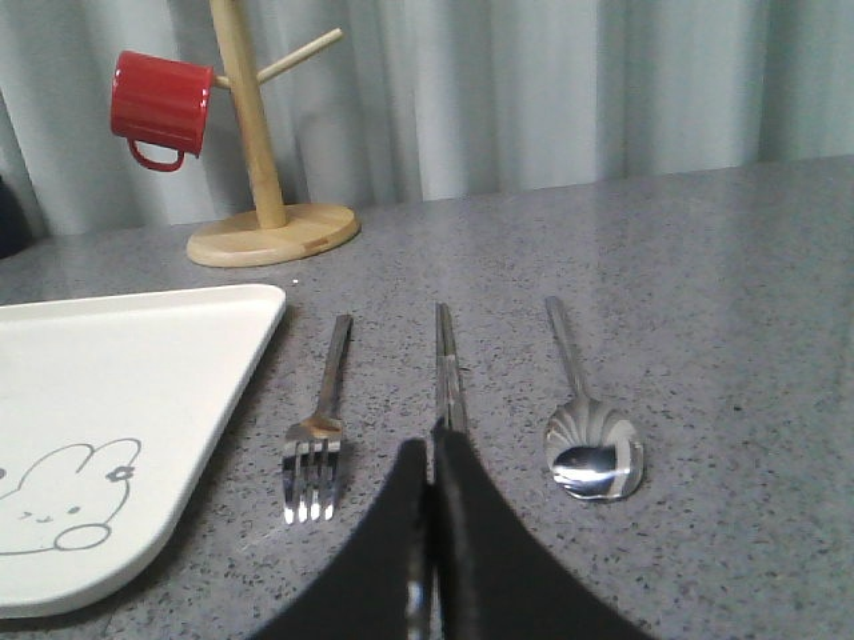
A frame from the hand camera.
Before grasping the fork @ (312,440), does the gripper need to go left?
Yes.
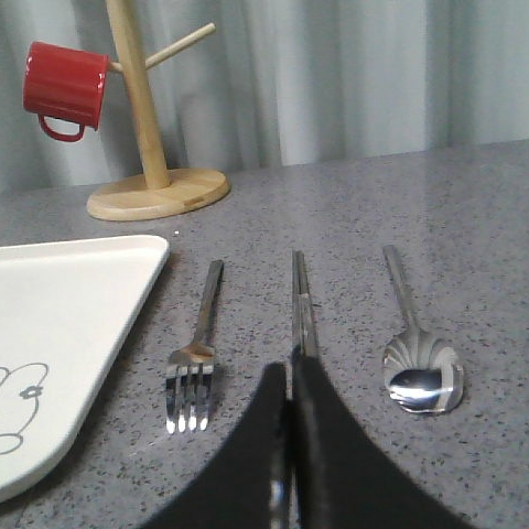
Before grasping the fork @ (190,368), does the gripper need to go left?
Yes.
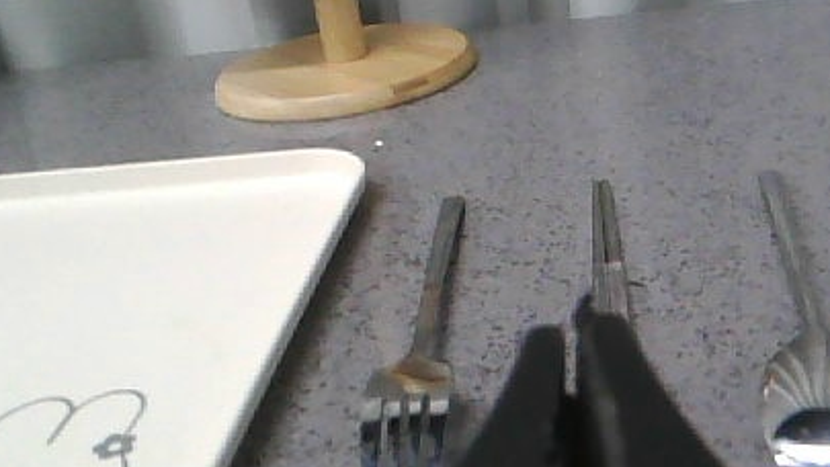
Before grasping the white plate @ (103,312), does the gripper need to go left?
Yes.
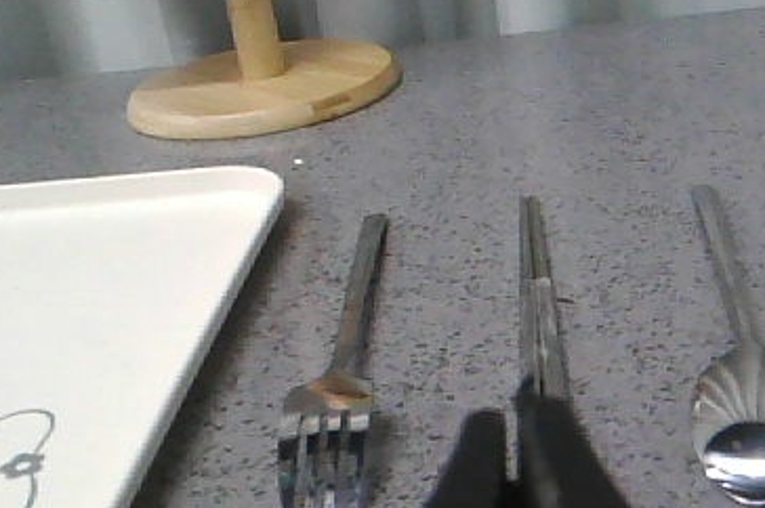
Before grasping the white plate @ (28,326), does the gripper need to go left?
Yes.
